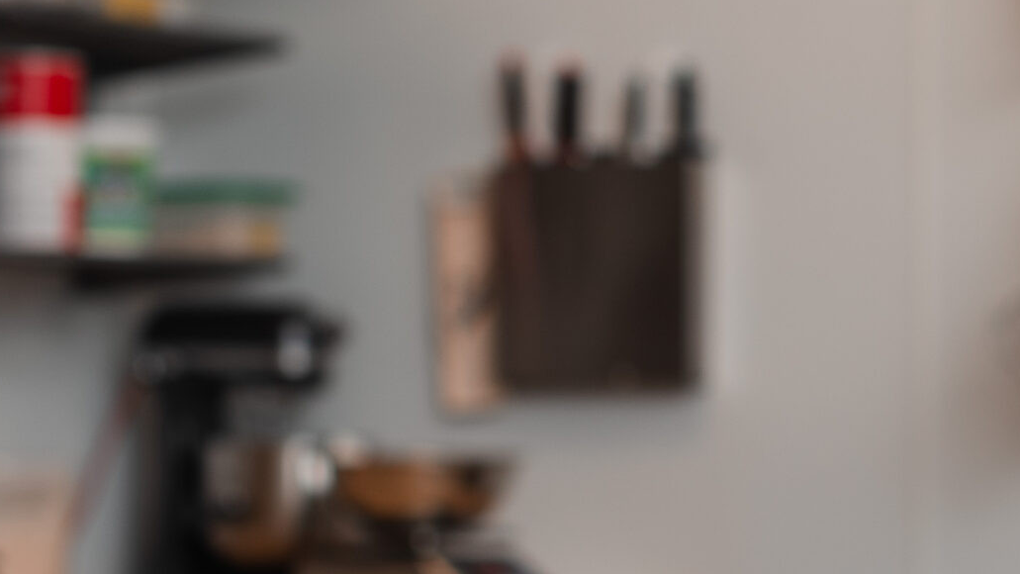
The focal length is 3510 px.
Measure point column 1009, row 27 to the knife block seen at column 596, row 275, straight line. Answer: 0.54 m.
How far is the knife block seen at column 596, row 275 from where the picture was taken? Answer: 3.75 m.
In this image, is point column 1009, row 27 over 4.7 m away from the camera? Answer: No.
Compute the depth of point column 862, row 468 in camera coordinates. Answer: 3.65 m.
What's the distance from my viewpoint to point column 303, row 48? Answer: 4.02 m.
